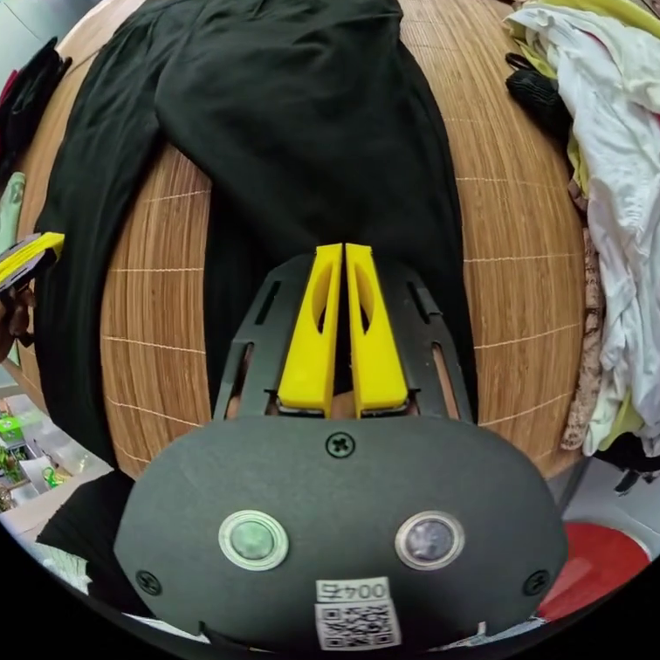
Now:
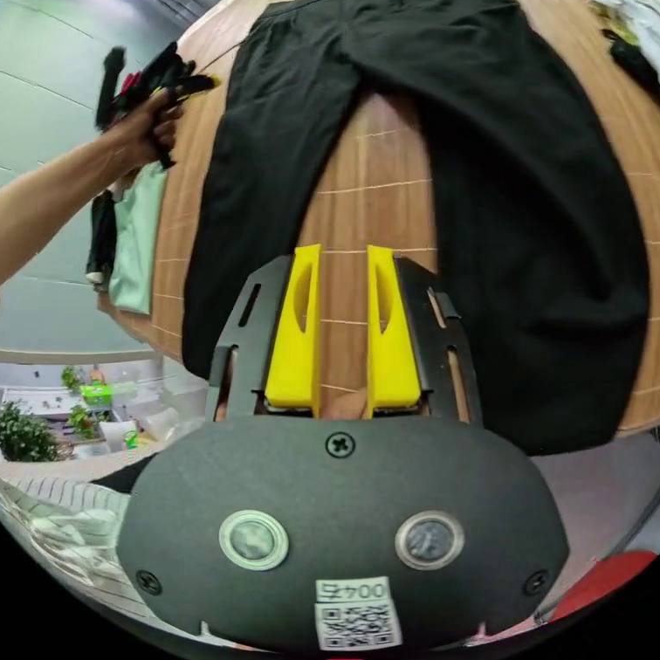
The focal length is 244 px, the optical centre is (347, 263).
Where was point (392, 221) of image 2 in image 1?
[171, 310]
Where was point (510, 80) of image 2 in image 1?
[334, 129]
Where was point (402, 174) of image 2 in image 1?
[183, 254]
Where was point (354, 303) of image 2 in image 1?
[149, 386]
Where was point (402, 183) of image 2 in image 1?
[182, 266]
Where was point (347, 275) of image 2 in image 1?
[140, 358]
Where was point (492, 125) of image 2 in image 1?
[281, 202]
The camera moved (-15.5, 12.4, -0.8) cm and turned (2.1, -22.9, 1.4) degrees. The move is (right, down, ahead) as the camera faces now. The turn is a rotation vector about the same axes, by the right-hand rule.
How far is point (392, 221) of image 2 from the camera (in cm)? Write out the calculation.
In image 1: (171, 310)
Lens distortion: too large to triangulate
Depth ≈ 31.2 cm
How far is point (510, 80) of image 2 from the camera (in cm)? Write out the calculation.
In image 1: (334, 129)
Lens distortion: too large to triangulate
Depth ≈ 24.9 cm
